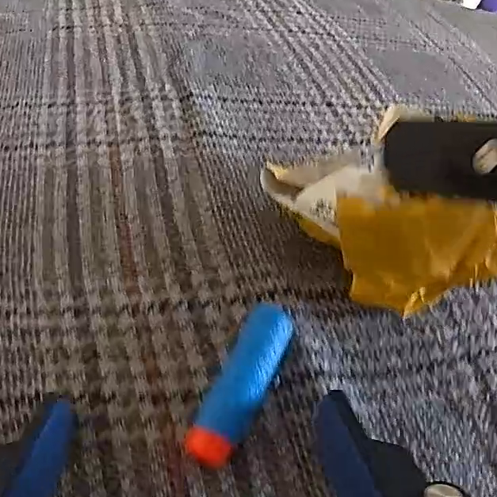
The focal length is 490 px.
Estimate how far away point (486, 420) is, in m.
0.13
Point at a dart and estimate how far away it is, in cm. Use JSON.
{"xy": [243, 386], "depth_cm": 12.1}
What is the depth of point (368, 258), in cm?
13.0
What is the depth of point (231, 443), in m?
0.12
